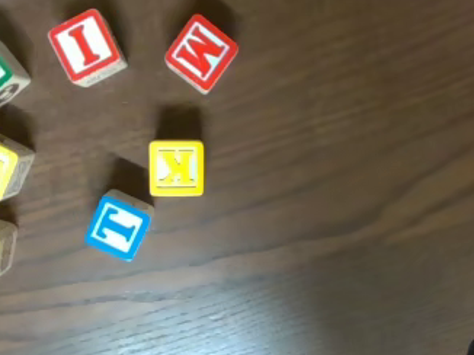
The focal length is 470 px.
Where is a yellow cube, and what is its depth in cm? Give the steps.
Pixel: (178, 157)
Edge pixels: (177, 140), (177, 195)
Size in pixels = 195 − 140 = 55 px
Actual size ≈ 3.1 cm
Depth = focal length × actual size ÷ size in pixels = 470 × 3.1 ÷ 55 = 26.5 cm
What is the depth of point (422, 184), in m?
0.300
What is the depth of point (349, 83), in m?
0.286
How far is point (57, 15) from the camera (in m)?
0.274
